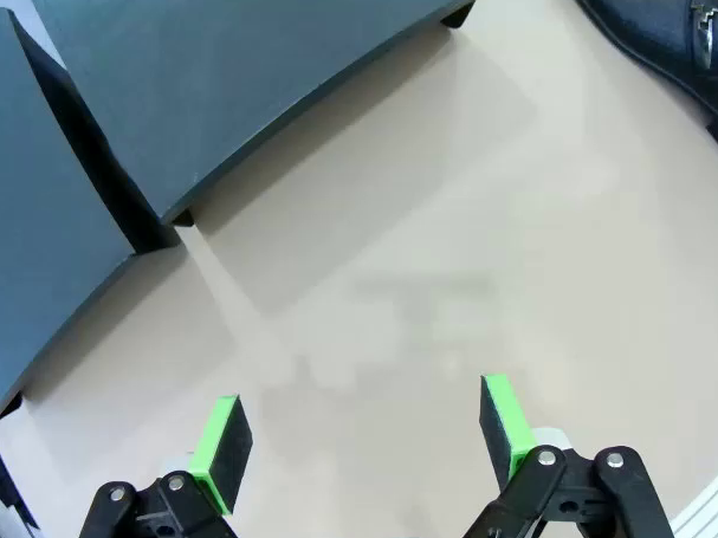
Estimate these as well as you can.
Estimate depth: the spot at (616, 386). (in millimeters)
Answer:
221
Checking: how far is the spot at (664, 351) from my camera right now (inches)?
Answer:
8.6
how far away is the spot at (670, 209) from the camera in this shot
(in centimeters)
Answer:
22.6
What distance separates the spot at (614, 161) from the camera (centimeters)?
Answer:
23.5
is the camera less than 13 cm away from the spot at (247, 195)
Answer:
No.
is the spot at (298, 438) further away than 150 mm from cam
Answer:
Yes.
